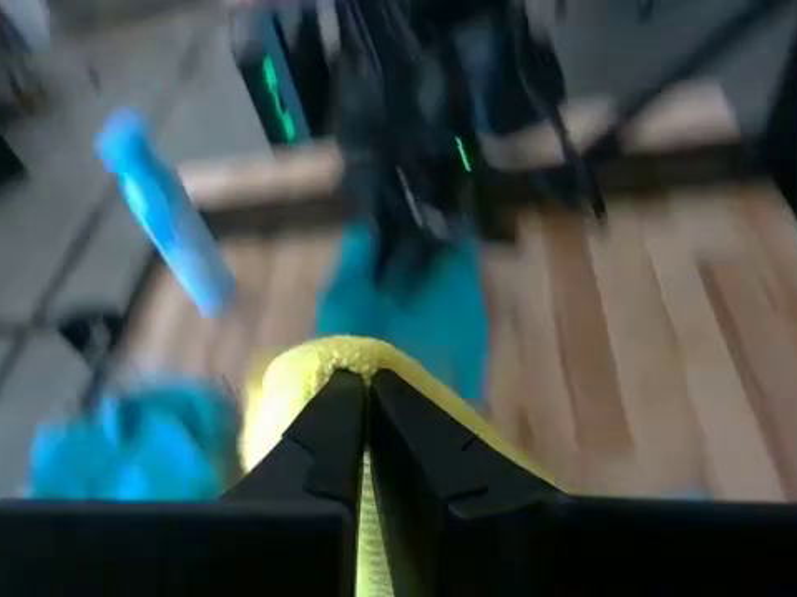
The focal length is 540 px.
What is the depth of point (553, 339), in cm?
49.8
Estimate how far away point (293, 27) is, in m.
1.58
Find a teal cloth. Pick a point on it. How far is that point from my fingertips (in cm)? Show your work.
Where the fingertips would meet: pixel (369, 398), depth: about 11.0 cm
Teal cloth: pixel (427, 317), depth: about 55.1 cm
Forward = object depth - fingertip depth = 55.1 - 11.0 = 44.1 cm
Right of the fingertips: about 10.0 cm
Down from the fingertips: about -0.6 cm
Straight-line distance = sqrt(forward^2 + right^2 + down^2) = sqrt(44.1^2 + 10.0^2 + (-0.6)^2) = 45.2 cm
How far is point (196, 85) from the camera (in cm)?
317.6
